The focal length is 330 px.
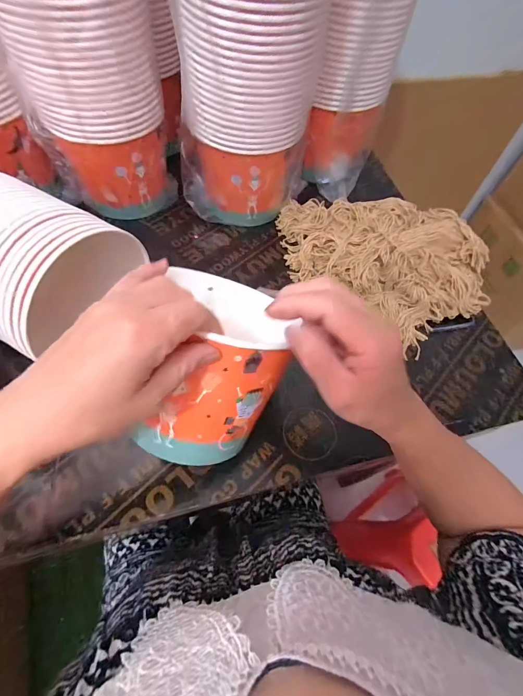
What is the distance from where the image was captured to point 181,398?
0.832 ft

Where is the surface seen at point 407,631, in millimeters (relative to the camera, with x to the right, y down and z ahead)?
(96, 187, 215)

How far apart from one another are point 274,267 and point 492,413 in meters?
0.358

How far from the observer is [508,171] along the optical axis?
1226mm

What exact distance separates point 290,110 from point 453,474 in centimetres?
44.4

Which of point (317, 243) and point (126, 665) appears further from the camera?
point (317, 243)

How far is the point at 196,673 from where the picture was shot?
6.99 inches

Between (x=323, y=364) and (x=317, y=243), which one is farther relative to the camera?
(x=317, y=243)

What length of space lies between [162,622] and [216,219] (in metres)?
0.517

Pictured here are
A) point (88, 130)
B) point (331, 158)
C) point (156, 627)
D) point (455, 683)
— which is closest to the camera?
point (455, 683)

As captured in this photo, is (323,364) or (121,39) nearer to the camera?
(323,364)

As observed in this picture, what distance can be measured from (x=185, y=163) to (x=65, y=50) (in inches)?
6.85

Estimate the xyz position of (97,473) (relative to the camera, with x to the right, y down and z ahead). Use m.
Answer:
(-0.178, 0.137, 0.354)

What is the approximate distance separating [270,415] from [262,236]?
0.302 m

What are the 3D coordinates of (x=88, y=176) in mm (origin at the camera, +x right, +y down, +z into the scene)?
(-247, -245, 465)

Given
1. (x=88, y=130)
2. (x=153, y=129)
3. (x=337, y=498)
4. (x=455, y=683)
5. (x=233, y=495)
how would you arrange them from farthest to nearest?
(x=337, y=498)
(x=153, y=129)
(x=88, y=130)
(x=233, y=495)
(x=455, y=683)

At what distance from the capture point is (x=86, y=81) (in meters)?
0.378

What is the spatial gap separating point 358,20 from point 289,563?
612 mm

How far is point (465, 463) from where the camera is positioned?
11.67 inches

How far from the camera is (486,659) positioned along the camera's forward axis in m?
0.197

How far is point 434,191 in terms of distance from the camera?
1391 mm

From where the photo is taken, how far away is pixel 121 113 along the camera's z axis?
416 millimetres

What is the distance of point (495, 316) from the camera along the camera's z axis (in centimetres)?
137.4
